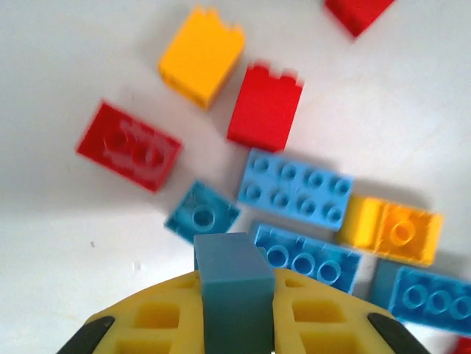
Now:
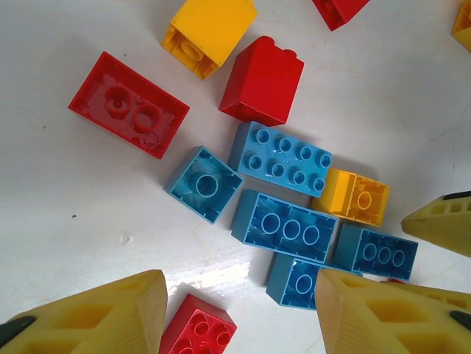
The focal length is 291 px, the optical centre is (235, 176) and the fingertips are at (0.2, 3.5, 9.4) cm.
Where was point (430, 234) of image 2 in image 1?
out of view
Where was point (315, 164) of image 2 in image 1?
[329, 191]
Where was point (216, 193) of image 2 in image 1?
[214, 226]
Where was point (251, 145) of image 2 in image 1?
[251, 175]
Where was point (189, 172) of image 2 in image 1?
[185, 205]
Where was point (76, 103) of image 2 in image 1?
[80, 147]
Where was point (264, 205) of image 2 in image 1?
[268, 237]
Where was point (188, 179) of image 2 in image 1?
[184, 212]
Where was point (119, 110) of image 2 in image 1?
[118, 150]
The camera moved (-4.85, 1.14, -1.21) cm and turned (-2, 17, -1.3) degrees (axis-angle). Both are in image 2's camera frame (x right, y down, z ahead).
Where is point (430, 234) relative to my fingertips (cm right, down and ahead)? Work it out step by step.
Match in image 1: out of view, so can't triangulate
Estimated depth: about 22.5 cm
Right of the camera: about 15.3 cm
Down from the camera: about 4.5 cm
From the fingertips = (right, down, depth) - fingertips = (15.3, 4.5, 22.5) - (0.2, 3.5, 9.4) = (15.1, 1.0, 13.1) cm
Would closing now pinch that exact spot? no
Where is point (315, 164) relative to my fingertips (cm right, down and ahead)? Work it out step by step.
Match in image 1: (329, 191)
Lens distortion: small
Without the rotation = (329, 191) rotated by (2, -17, 1.3) degrees = (239, 181)
Shift in x = 239 - 315 = -76 px
Pixels from centre = 239 - 235 = 4 px
Depth = (focal length * move right - pixels from centre * move ahead) / shift = (291 * (-4.85) - 4 * (-1.21)) / (-76) = (-1411.35 - (-4.84)) / (-76) = -1406.51 / (-76) = 18.5 cm
Right of the camera = (x - centre x) * depth / focal length = (315 - 235) * 18.5 / 291 = 5.1 cm
Down from the camera = (y - centre y) * depth / focal length = (164 - 176) * 18.5 / 291 = -0.8 cm
From the fingertips = (right, down, depth) - fingertips = (5.1, -0.8, 18.5) - (0.2, 3.5, 9.4) = (4.9, -4.3, 9.1) cm
Would closing now pinch that exact spot? no
